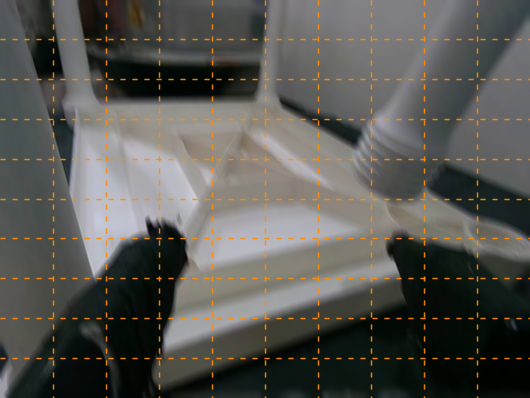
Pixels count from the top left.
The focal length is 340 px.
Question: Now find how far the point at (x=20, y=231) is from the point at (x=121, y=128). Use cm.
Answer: 37.0 cm

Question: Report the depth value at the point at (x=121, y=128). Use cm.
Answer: 43.3 cm

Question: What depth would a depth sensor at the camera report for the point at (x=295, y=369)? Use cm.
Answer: 17.5 cm

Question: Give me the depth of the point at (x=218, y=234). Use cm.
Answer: 26.6 cm

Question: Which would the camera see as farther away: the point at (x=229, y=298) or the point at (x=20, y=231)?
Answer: the point at (x=229, y=298)

